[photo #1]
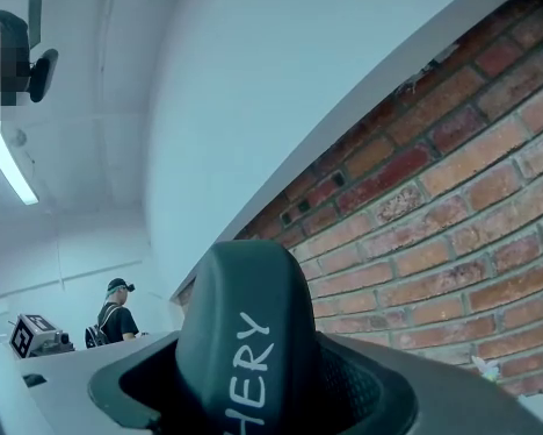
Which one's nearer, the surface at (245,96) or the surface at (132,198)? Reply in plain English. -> Between the surface at (245,96) and the surface at (132,198), the one more in the foreground is the surface at (245,96).
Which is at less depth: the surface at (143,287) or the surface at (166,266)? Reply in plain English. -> Checking the surface at (143,287) against the surface at (166,266), the one with less depth is the surface at (166,266).
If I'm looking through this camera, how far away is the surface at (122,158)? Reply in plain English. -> In this image, the depth of the surface at (122,158) is roughly 169 cm.
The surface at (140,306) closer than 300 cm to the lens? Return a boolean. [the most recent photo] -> True
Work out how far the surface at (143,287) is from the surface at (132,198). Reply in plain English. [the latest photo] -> The Euclidean distance from the surface at (143,287) to the surface at (132,198) measures 144 cm.
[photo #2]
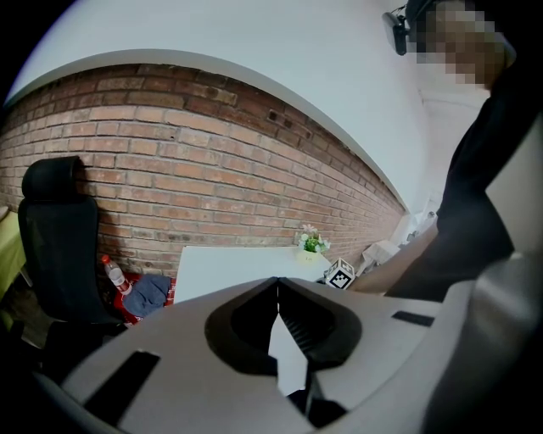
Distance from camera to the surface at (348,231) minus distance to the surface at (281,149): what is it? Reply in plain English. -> In this image, the surface at (348,231) is behind the surface at (281,149) by roughly 57 cm.
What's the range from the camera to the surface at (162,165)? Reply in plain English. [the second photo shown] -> The z-distance from the camera to the surface at (162,165) is 36 cm.
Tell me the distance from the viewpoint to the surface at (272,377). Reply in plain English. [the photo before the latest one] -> The camera is separated from the surface at (272,377) by 5 cm.
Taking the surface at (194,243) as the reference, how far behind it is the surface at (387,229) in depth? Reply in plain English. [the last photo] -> Behind the surface at (194,243), at a greater camera distance, sits the surface at (387,229), by 126 cm.
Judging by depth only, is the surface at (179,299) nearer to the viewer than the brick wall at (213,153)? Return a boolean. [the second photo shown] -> True
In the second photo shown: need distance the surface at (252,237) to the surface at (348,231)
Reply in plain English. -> The surface at (252,237) and the surface at (348,231) are 93 cm apart.
